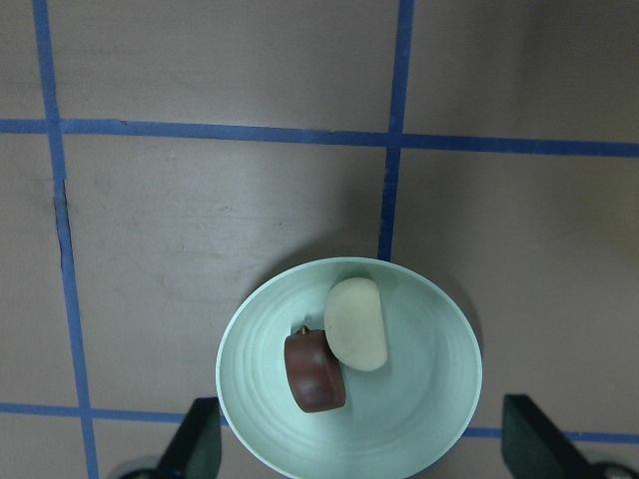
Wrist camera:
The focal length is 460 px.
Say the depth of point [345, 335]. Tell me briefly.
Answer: Roughly 0.308 m from the viewpoint.
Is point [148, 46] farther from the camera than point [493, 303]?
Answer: no
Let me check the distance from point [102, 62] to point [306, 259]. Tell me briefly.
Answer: Estimated: 0.189 m.
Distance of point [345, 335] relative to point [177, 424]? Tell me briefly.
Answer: ~0.180 m
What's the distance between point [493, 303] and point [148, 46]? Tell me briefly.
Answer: Roughly 0.299 m in a straight line.
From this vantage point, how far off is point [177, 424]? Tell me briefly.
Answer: Around 0.383 m.
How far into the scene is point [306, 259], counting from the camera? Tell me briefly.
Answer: Point [306, 259] sits about 0.338 m away.
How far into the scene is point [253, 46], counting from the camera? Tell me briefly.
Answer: Estimated at 0.296 m.
